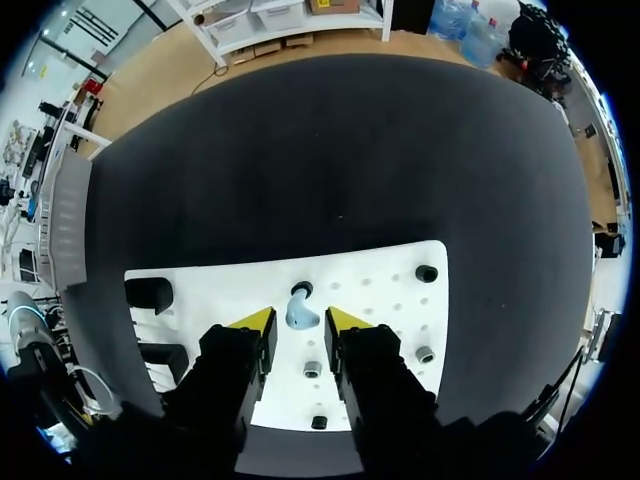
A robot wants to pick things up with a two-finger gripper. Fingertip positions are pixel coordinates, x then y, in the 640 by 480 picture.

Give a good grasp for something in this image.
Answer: [[278, 304], [337, 291]]

